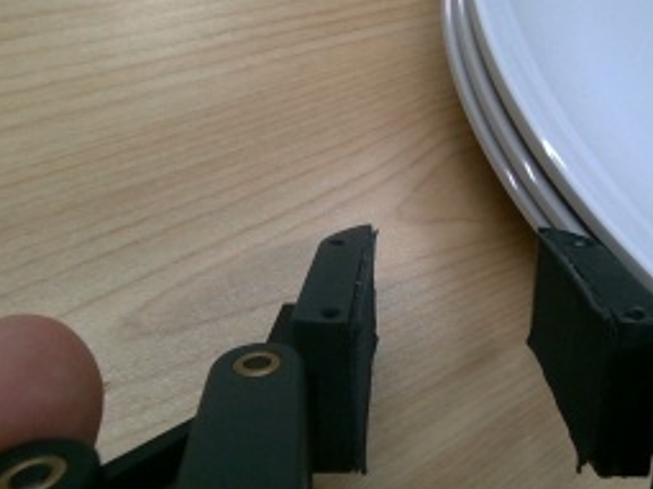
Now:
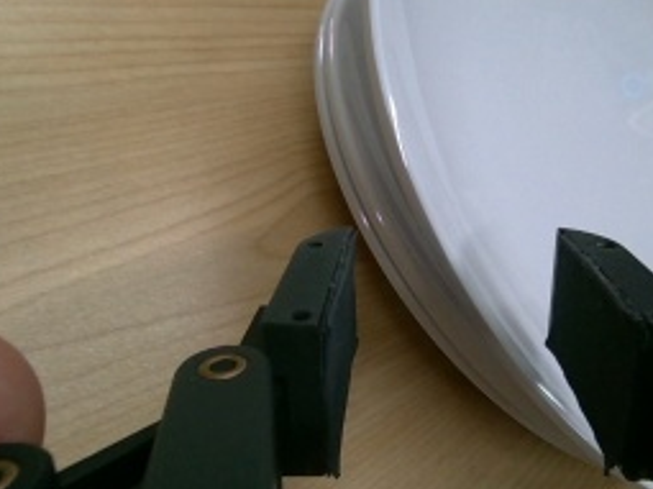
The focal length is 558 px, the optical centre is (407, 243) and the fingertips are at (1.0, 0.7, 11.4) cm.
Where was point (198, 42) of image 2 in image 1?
[327, 16]
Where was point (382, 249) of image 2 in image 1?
[530, 204]
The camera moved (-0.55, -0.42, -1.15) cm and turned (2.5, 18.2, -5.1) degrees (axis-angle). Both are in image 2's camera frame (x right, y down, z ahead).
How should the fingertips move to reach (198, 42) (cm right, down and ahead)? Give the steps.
Same point in image 1: (327, 16)
Lens distortion: small
Without the rotation = (327, 16) rotated by (-2.5, -18.2, 5.1) degrees = (156, 9)
Disparity in x = 156 - 198 = -42 px
Pixels from centre = 156 - 407 = -251 px
Depth = (focal length * move right - pixels from centre * move ahead) / disparity = (558 * (-0.55) - (-251) * (-1.15)) / (-42) = (-306.9 - 288.65) / (-42) = -595.55 / (-42) = 14.2 cm
Right of the camera = (x - centre x) * depth / focal length = (198 - 407) * 14.2 / 558 = -5.3 cm
Down from the camera = (y - centre y) * depth / focal length = (42 - 243) * 14.2 / 558 = -5.1 cm
From the fingertips = (right, down, depth) - fingertips = (-5.3, -5.1, 14.2) - (1.0, 0.7, 11.4) = (-6.3, -5.8, 2.8) cm
Between the fingers? no
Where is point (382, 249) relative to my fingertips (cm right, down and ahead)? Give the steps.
Same point in image 1: (530, 204)
Lens distortion: small
Without the rotation = (530, 204) rotated by (-2.5, -18.2, 5.1) degrees = (353, 232)
Disparity in x = 353 - 382 = -29 px
Pixels from centre = 353 - 407 = -54 px
Depth = (focal length * move right - pixels from centre * move ahead) / disparity = (558 * (-0.55) - (-54) * (-1.15)) / (-29) = (-306.9 - 62.1) / (-29) = -369 / (-29) = 12.7 cm
Right of the camera = (x - centre x) * depth / focal length = (382 - 407) * 12.7 / 558 = -0.6 cm
Down from the camera = (y - centre y) * depth / focal length = (249 - 243) * 12.7 / 558 = 0.1 cm
From the fingertips = (right, down, depth) - fingertips = (-0.6, 0.1, 12.7) - (1.0, 0.7, 11.4) = (-1.6, -0.6, 1.3) cm
Between the fingers? maybe
